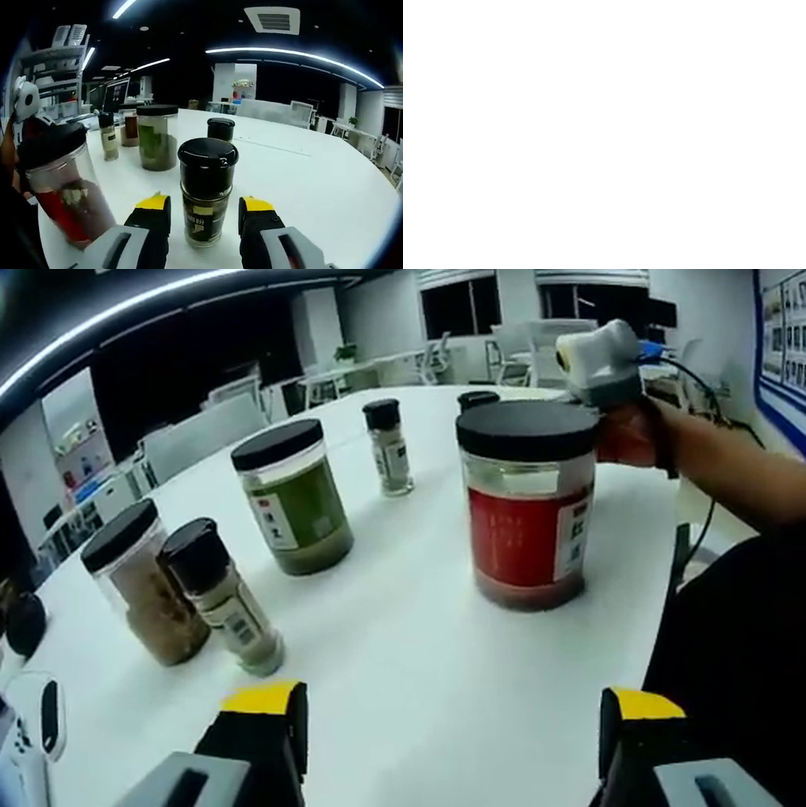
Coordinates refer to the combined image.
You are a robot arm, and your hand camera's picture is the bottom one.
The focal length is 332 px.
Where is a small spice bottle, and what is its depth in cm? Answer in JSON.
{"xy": [390, 447], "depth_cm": 34.5}
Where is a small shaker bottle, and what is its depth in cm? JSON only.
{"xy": [223, 598], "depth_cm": 15.7}
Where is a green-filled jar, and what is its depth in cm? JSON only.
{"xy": [295, 497], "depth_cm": 23.9}
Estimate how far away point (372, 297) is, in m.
4.64
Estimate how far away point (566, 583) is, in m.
0.20
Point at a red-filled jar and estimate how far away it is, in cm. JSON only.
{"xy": [529, 509], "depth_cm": 17.0}
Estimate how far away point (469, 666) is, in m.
0.19
